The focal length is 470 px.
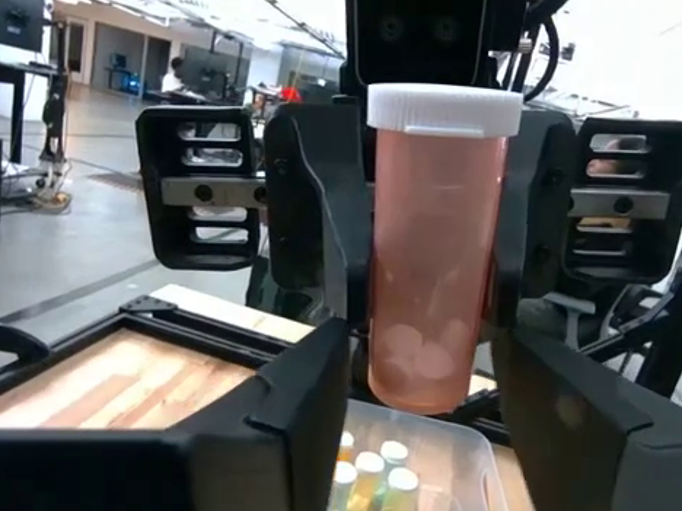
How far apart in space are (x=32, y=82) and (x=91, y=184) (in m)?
1.024

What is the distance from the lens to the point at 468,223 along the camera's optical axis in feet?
0.318

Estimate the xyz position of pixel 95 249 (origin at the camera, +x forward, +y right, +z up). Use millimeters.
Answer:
(3235, -1595, 38)

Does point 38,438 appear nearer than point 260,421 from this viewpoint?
Yes

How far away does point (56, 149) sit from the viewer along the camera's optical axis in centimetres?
414.3

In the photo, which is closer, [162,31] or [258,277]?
[258,277]

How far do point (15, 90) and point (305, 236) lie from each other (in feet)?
14.914

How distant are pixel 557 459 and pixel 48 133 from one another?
4.780 m

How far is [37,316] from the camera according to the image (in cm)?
231.8

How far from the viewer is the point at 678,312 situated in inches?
20.51

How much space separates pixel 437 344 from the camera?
0.105 m

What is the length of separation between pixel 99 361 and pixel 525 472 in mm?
649

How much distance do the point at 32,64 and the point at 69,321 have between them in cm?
250.1

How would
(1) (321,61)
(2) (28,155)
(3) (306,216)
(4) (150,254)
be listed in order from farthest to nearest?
(1) (321,61), (2) (28,155), (4) (150,254), (3) (306,216)

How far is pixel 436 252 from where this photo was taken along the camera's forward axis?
3.92 inches

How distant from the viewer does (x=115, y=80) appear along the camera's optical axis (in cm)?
555.1

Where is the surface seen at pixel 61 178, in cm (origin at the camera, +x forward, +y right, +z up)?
(408.9, -228.1, 63.5)

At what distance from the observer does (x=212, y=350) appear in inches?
27.42

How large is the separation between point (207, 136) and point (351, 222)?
75 millimetres

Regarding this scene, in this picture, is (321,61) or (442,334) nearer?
(442,334)

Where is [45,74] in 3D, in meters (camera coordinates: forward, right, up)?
(3.811, -2.243, 1.382)

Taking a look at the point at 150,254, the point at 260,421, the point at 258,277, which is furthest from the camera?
the point at 150,254

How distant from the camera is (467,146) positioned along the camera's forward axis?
9.1 cm
